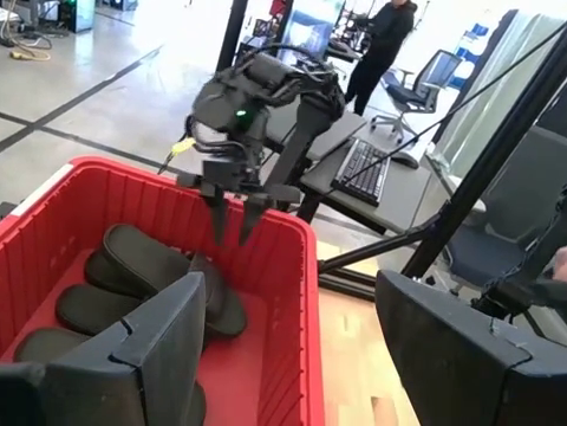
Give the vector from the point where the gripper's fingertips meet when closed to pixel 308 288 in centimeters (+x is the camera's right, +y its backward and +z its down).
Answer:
(3.4, -46.0, 9.1)

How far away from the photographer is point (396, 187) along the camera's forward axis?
135.6 centimetres

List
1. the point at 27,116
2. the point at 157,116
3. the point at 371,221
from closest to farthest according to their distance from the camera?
the point at 371,221
the point at 27,116
the point at 157,116

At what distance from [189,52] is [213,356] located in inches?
200.82

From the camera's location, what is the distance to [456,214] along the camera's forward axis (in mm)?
790

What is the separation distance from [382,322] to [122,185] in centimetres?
64.1

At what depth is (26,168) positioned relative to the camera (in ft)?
7.411

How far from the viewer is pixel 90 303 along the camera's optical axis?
23.91 inches

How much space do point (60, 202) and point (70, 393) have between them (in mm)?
632

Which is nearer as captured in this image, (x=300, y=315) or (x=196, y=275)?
(x=196, y=275)

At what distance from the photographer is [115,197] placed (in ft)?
2.198

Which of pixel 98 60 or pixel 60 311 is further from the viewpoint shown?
pixel 98 60

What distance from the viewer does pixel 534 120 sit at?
0.682m

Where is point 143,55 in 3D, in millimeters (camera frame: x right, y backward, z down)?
(-1718, -4572, -1932)

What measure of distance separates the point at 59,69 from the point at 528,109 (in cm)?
403.9

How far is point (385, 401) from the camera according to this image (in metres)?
0.703

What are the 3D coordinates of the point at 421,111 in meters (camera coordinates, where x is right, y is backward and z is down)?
(1.665, -4.785, -1.229)

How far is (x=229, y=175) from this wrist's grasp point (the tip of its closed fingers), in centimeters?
43.4

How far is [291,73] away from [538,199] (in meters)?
2.034

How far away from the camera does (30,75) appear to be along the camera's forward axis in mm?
3256

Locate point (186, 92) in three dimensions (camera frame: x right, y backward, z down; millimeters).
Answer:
(-1042, -4016, -1277)

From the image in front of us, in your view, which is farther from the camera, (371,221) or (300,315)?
(371,221)

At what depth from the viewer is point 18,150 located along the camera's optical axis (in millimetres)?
2366

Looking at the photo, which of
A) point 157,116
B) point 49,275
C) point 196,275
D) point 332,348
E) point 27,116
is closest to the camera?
point 196,275

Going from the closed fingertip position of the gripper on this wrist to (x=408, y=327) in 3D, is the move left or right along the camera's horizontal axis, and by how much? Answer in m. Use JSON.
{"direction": "right", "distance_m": 0.026}

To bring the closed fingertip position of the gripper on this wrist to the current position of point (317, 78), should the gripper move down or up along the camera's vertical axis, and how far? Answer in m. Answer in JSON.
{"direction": "up", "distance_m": 0.248}

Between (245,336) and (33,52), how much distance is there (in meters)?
4.237
